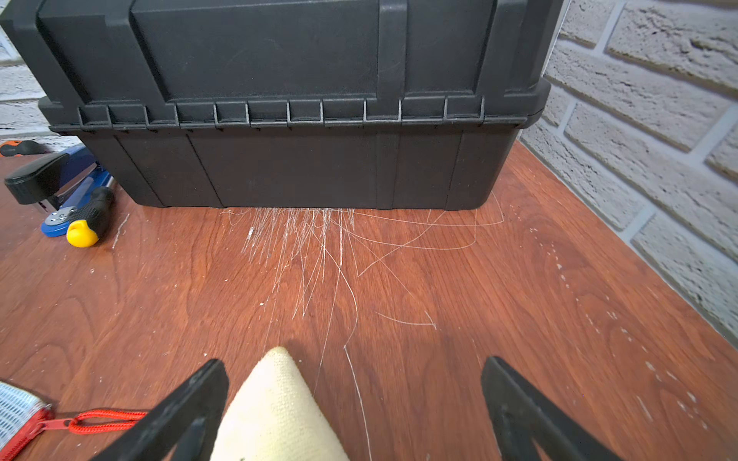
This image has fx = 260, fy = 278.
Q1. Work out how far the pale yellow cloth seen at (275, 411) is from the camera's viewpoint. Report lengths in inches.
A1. It's about 5.4 inches away.

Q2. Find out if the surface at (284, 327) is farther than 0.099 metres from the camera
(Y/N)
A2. Y

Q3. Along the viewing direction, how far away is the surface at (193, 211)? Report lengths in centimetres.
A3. Around 28.2 centimetres.

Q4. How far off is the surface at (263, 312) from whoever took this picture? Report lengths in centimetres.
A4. Around 19.8 centimetres.

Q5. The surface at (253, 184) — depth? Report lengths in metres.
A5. Depth: 0.256 metres.

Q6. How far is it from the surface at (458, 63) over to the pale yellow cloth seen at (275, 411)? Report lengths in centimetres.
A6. Best guess: 22.8 centimetres.

